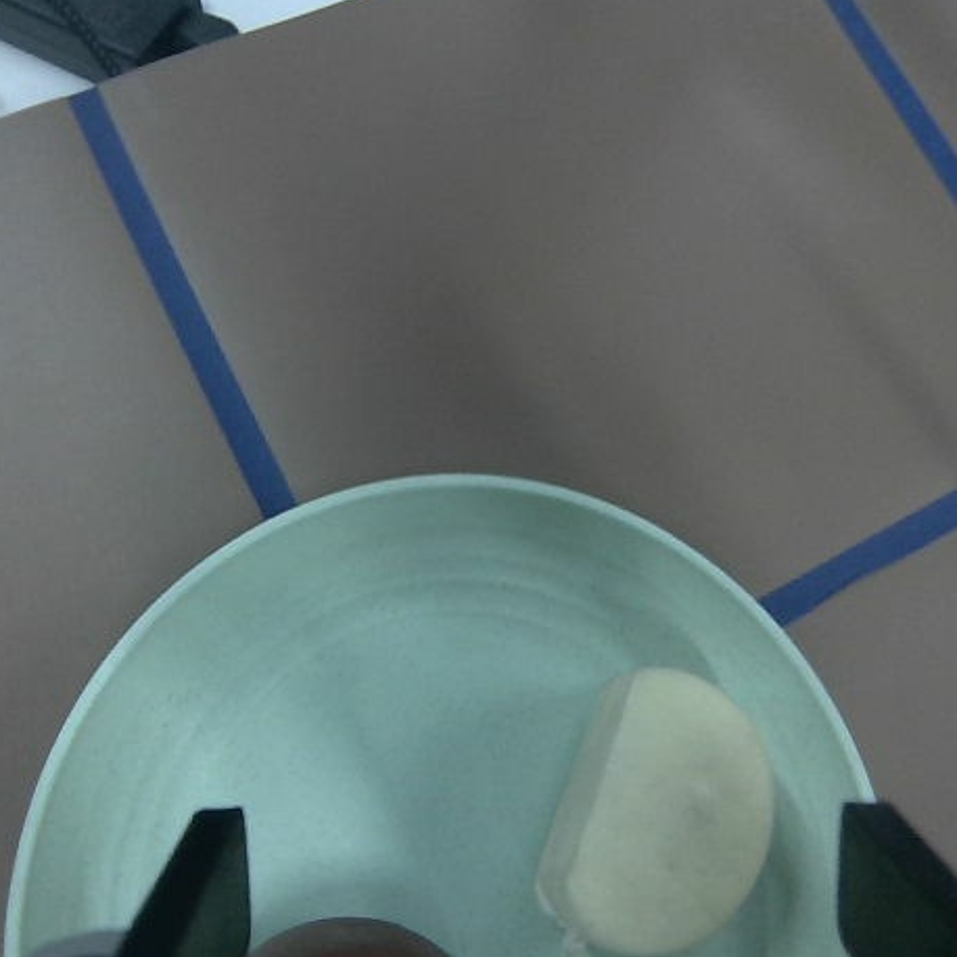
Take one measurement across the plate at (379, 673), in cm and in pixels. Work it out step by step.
True span ≈ 18.3 cm
Opposite edges: (67, 719), (847, 733)
Span in the image = √((847 − 67)² + (733 − 719)²) = 780 px
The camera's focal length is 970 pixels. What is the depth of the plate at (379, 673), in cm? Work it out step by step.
Depth = focal length × true span / span in the image = 970 × 18.3 / 780 = 22.8 cm
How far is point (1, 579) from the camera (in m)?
0.253
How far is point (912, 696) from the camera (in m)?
0.267
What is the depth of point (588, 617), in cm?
25.8
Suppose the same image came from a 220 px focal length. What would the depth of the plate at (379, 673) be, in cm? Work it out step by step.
Depth = focal length × true span / span in the image = 220 × 18.3 / 780 = 5.2 cm
